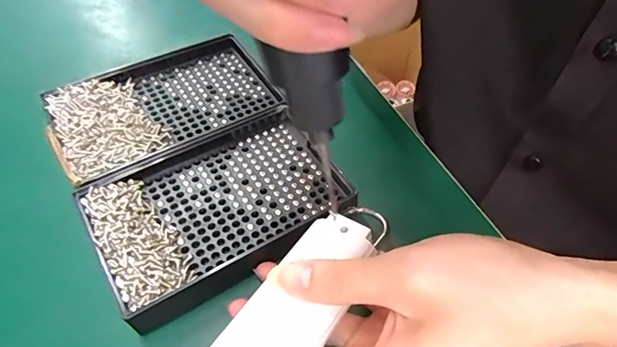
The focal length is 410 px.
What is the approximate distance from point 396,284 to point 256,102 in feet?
0.617

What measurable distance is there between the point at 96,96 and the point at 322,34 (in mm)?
222

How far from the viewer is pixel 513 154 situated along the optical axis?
256mm

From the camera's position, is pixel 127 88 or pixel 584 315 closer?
pixel 584 315

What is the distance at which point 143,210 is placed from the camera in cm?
24.6

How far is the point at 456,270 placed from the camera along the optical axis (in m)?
0.149

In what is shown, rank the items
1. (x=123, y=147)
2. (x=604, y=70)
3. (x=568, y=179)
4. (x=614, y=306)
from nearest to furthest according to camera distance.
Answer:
1. (x=614, y=306)
2. (x=604, y=70)
3. (x=568, y=179)
4. (x=123, y=147)

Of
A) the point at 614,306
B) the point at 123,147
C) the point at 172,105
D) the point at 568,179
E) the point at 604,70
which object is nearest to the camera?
the point at 614,306

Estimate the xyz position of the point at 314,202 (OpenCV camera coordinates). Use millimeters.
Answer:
(4, 18, 249)

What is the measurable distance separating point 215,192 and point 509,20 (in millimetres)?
192

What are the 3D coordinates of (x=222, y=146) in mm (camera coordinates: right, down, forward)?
(-54, -16, 279)

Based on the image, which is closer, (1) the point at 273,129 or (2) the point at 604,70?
(2) the point at 604,70

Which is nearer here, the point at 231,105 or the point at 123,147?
the point at 123,147

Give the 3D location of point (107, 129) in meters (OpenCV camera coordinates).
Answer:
(-0.121, -0.026, 0.276)

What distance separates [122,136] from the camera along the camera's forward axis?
0.275 metres

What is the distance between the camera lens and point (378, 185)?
288 mm

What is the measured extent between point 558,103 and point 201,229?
0.690 feet

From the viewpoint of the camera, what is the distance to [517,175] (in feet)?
0.848

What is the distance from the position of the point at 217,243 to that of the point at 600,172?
220 millimetres

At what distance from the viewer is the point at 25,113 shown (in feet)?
1.415

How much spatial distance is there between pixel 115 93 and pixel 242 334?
198 mm

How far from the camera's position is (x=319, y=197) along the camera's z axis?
0.251m

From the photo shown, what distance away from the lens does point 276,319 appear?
0.189 m
